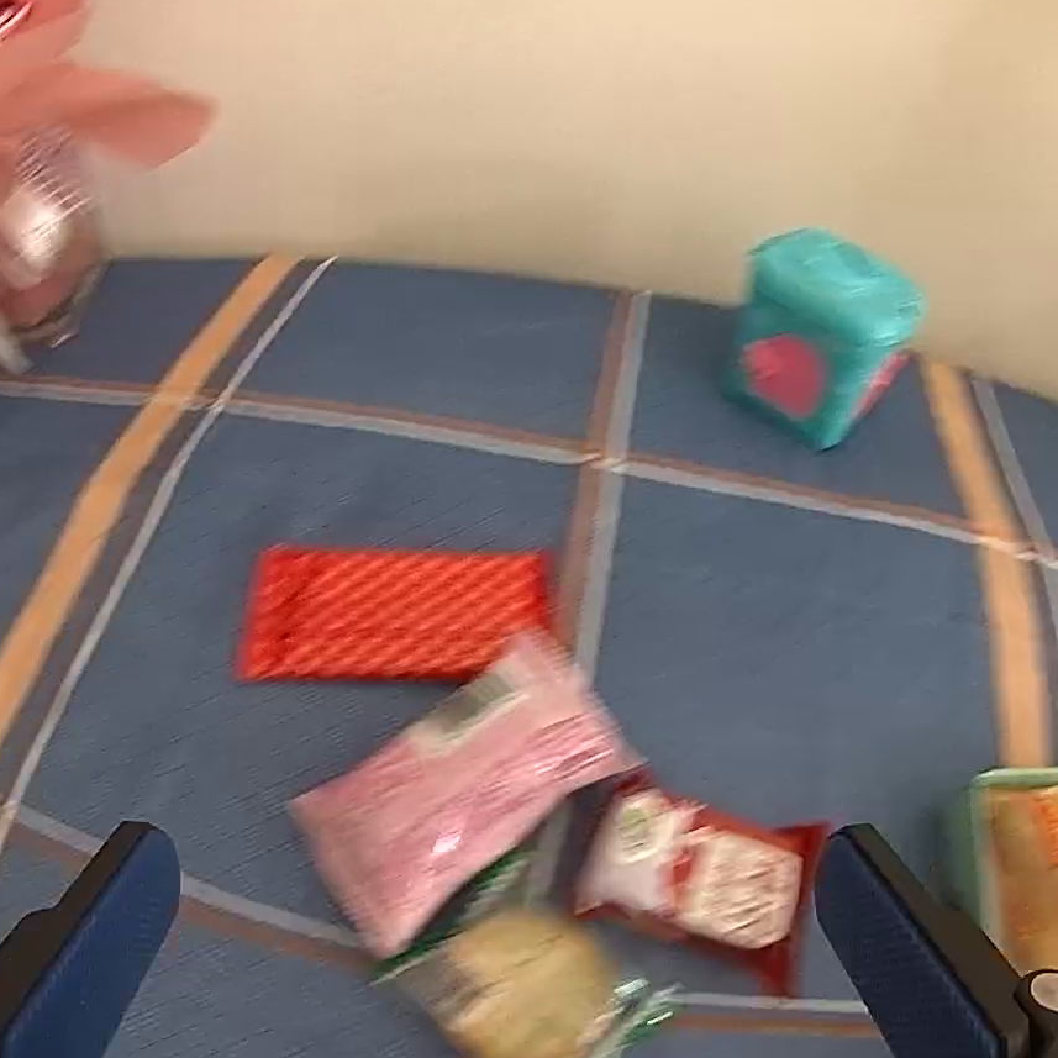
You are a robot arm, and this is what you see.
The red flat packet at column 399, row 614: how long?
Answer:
12.3 cm
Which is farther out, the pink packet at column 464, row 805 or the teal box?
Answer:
the teal box
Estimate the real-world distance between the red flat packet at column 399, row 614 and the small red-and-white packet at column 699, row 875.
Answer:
14.5 cm
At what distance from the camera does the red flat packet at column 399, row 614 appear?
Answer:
28.8 cm
